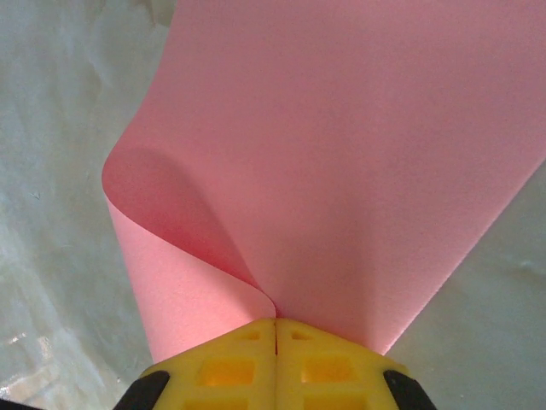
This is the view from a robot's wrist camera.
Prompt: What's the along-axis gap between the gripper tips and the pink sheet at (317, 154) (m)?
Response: 0.007 metres

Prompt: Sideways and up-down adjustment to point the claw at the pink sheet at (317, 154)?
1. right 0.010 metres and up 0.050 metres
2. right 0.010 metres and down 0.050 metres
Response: 1

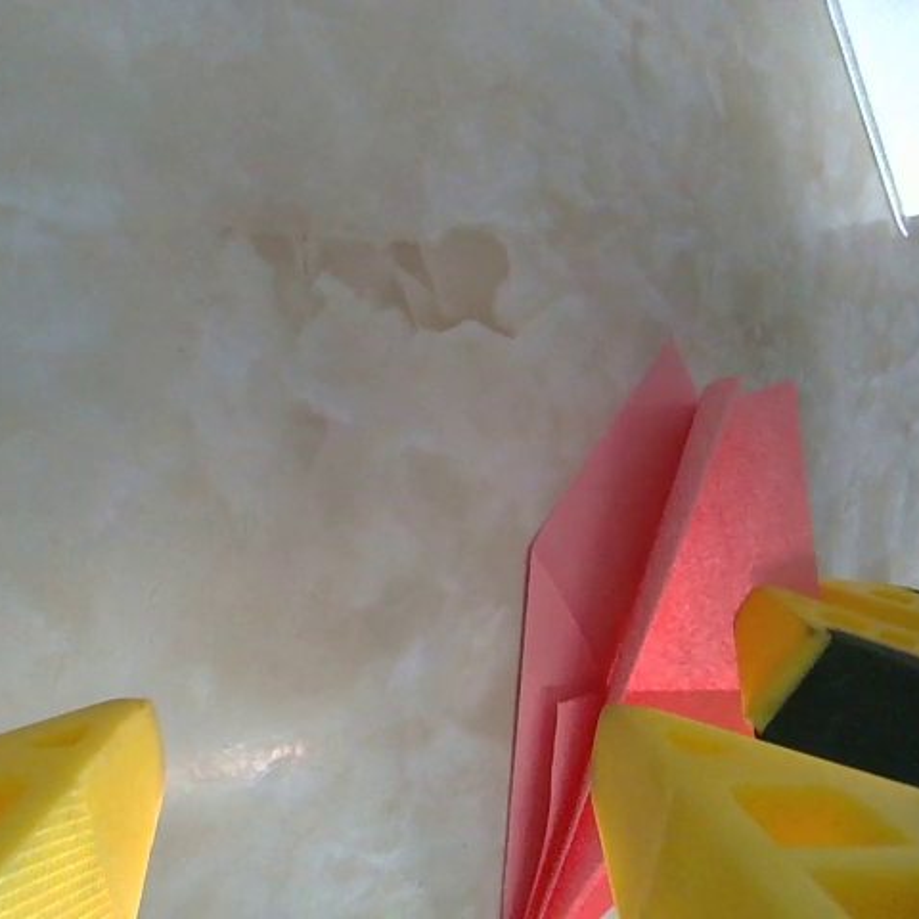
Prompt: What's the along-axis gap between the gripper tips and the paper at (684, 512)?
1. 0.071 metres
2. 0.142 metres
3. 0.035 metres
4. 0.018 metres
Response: 2

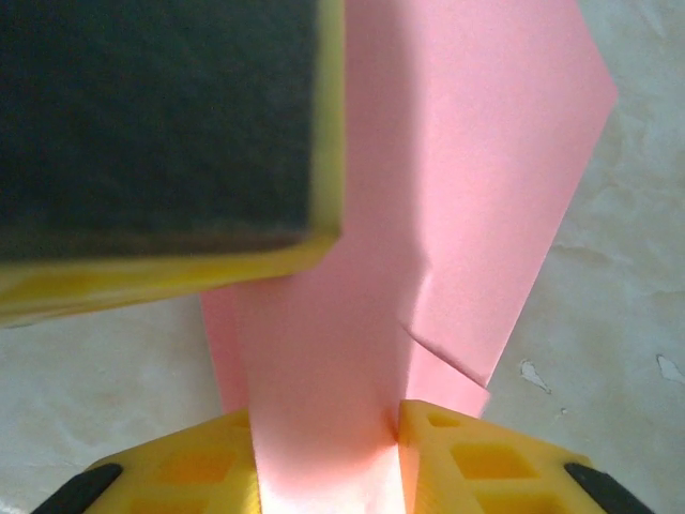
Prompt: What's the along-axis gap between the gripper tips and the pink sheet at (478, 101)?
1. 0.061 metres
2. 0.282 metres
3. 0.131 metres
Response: 1

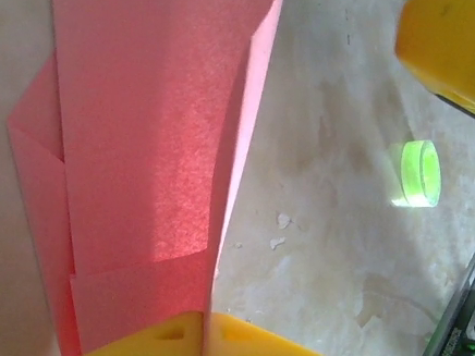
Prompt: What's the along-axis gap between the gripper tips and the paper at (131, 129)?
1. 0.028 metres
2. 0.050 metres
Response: 2

